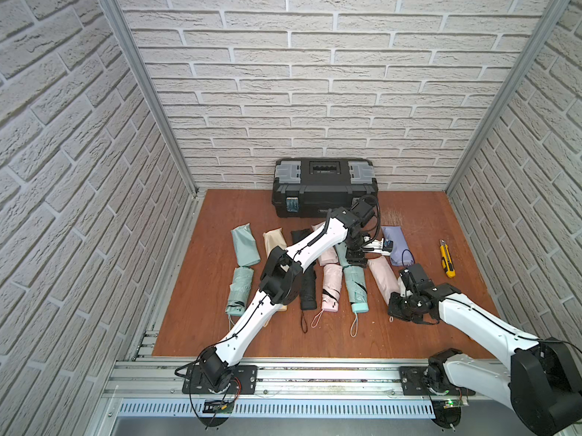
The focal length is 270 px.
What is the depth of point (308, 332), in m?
0.84
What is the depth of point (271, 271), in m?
0.65
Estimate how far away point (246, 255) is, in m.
1.00
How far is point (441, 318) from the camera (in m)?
0.61
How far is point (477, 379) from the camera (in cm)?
55.3
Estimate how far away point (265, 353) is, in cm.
80.4
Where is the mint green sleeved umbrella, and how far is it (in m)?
(355, 287), 0.903 m
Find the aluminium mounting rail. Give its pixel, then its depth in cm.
(275, 381), 76.7 cm
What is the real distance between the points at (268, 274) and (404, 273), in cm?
36.6
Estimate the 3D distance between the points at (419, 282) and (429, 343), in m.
0.27
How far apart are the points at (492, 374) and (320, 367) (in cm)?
43.7
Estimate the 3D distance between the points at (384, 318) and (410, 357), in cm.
12.6
